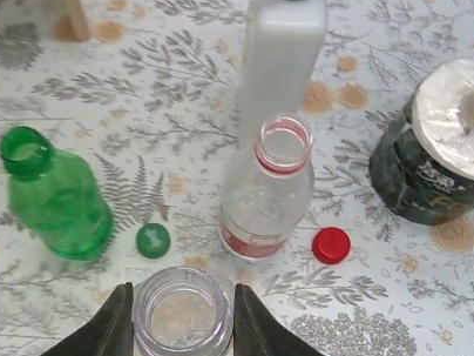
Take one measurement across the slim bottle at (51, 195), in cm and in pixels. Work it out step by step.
Actual size ≈ 5.8 cm
Endpoints: (24, 224), (84, 161)
Size in pixels = √((84 - 24)² + (224 - 161)²) = 87 px
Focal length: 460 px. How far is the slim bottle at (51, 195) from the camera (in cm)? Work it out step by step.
Depth = focal length × actual size / size in pixels = 460 × 5.8 / 87 = 30.7 cm
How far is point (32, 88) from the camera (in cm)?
46.4
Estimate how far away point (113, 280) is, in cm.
40.1
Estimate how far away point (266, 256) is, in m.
0.38
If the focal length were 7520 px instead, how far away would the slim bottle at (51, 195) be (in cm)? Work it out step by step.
Depth = focal length × actual size / size in pixels = 7520 × 5.8 / 87 = 501.3 cm
